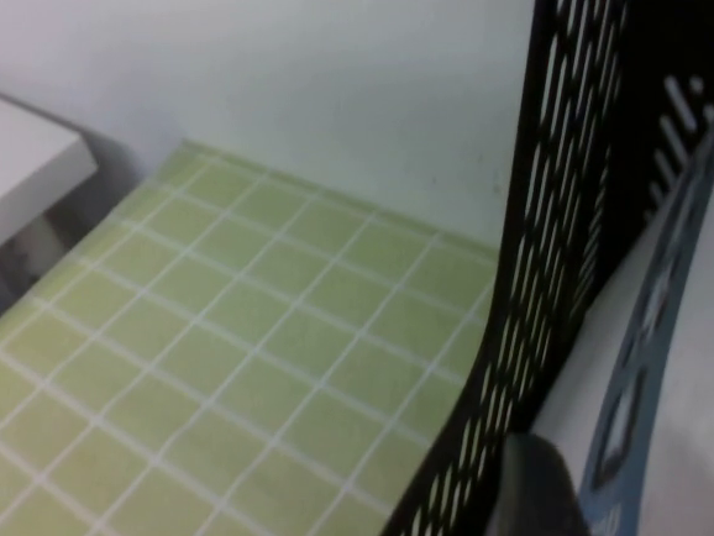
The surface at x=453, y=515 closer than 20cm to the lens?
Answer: No
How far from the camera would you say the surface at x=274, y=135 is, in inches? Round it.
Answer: 19in
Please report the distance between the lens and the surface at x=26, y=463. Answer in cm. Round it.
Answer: 40cm
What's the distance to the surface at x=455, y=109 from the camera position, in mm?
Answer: 388mm
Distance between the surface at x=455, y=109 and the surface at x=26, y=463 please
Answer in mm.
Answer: 291mm
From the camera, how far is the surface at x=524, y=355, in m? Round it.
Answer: 0.30m
